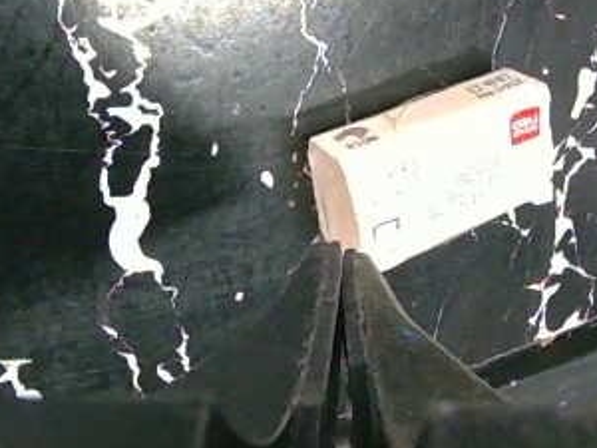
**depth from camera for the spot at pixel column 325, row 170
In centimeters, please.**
about 16.6cm

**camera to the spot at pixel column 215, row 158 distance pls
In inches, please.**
about 6.4in

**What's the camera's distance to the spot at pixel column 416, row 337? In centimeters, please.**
about 9.8cm

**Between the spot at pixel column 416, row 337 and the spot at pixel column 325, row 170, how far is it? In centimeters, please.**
about 7.3cm

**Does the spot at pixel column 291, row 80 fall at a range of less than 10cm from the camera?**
no

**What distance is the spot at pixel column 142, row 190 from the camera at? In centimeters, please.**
about 15.8cm

